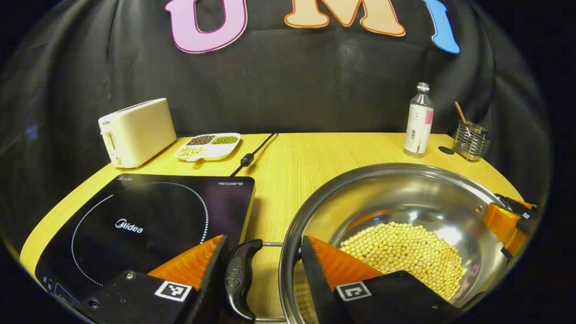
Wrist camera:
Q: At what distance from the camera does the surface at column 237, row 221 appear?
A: Roughly 17.4 centimetres.
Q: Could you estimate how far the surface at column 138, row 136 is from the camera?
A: Depth: 35.8 centimetres.
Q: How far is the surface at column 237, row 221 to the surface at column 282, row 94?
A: Approximately 42.7 centimetres.
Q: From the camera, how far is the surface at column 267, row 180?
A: Its depth is about 32.0 centimetres.
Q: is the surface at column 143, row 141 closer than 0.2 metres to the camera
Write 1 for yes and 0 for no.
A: 0
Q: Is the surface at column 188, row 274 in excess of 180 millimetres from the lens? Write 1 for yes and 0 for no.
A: 0
